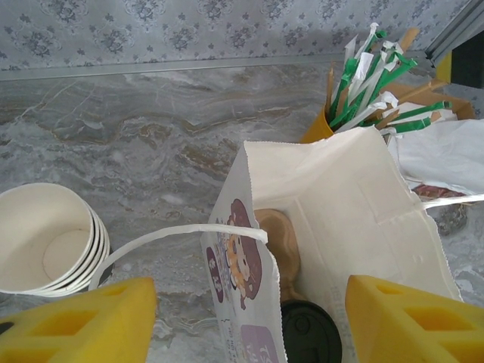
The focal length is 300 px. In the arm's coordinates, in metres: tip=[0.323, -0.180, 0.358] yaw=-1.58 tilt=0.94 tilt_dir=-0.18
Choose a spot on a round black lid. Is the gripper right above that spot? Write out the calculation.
Round black lid: pixel (310, 330)
Going straight down, the gripper lands at: (193, 324)
Error right in the picture ≈ 0.108 m
Error up in the picture ≈ -0.008 m
Picture right, in the arm's axes = (cos(yaw), sin(yaw)) = (cos(-1.58), sin(-1.58)) = (-0.009, -1.000)
Picture up, in the arm's axes = (-sin(yaw), cos(yaw)) = (1.000, -0.009)
Move = error right × picture right + error up × picture up = 0.108 × (-0.009, -1.000) + (-0.008) × (1.000, -0.009) = (-0.009, -0.108) m
Target = tip + move = (0.323, -0.180) + (-0.009, -0.108) = (0.314, -0.288) m
Distance to move = √((-0.009)² + (-0.108)²) = 0.108 m
Lined up (within 0.02 m)? 0.108 ≥ 0.02, so no
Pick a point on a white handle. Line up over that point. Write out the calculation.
White handle: pixel (259, 234)
Going straight down, the gripper lands at: (193, 324)
Error right in the picture ≈ 0.018 m
Error up in the picture ≈ 0.037 m
Picture right, in the arm's axes = (cos(yaw), sin(yaw)) = (cos(-1.58), sin(-1.58)) = (-0.009, -1.000)
Picture up, in the arm's axes = (-sin(yaw), cos(yaw)) = (1.000, -0.009)
Move = error right × picture right + error up × picture up = 0.018 × (-0.009, -1.000) + 0.037 × (1.000, -0.009) = (0.037, -0.018) m
Target = tip + move = (0.323, -0.180) + (0.037, -0.018) = (0.360, -0.198) m
Distance to move = √(0.037² + (-0.018)²) = 0.041 m
Already lined up (within 0.02 m)? 0.041 ≥ 0.02, so no
